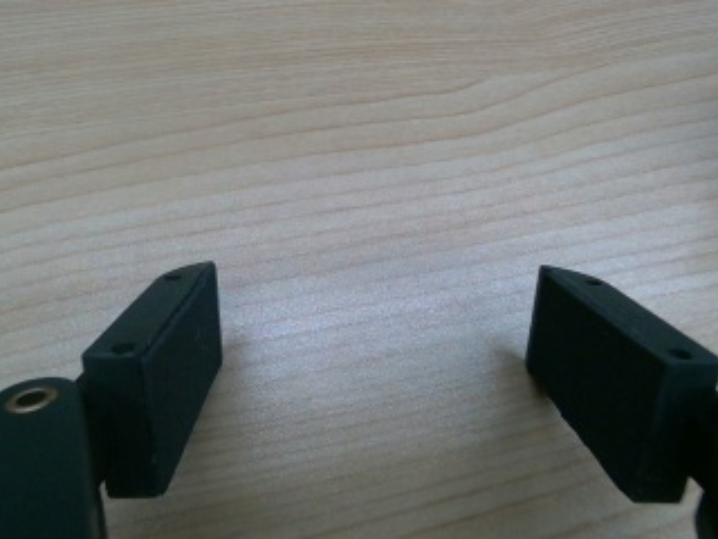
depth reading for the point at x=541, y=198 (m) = 0.133
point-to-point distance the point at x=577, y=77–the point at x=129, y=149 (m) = 0.139
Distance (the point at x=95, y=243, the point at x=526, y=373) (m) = 0.108
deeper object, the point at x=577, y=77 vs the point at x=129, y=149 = point at x=577, y=77
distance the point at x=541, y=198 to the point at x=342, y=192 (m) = 0.053
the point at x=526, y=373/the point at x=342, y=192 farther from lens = point at x=342, y=192
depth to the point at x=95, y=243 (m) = 0.118
